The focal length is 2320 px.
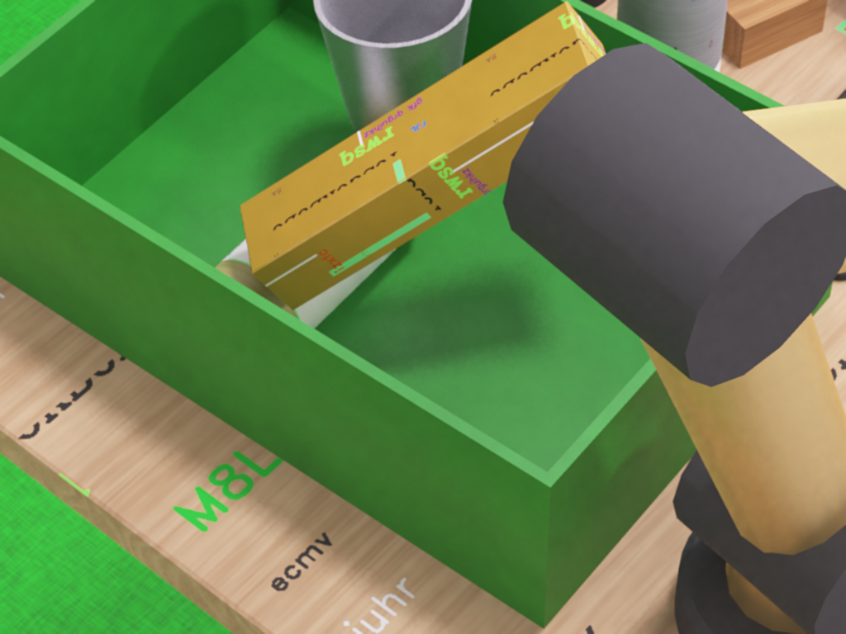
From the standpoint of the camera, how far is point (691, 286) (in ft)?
2.42

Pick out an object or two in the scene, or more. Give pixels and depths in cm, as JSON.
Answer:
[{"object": "cup", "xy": [391, 66], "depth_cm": 118.6}]

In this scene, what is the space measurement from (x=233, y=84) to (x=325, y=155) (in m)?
0.21

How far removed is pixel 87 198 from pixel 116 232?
22mm

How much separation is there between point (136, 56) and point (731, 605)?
456mm

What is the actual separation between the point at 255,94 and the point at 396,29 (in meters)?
0.12

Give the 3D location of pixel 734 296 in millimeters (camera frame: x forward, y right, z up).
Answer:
(748, 100, 7)

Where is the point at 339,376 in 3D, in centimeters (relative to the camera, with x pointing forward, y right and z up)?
(108.6, -3.9, -2.8)

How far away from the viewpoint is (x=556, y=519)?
105.3 centimetres

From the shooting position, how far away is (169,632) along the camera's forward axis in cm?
195.0

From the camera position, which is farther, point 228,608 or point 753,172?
point 228,608

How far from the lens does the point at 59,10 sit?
242.5 cm

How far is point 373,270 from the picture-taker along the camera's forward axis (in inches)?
48.53

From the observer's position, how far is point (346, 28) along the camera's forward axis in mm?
1241

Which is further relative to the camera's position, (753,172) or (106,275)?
(106,275)

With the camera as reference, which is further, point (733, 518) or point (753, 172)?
point (733, 518)

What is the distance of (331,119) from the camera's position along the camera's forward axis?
4.362ft

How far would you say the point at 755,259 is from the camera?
0.74 meters
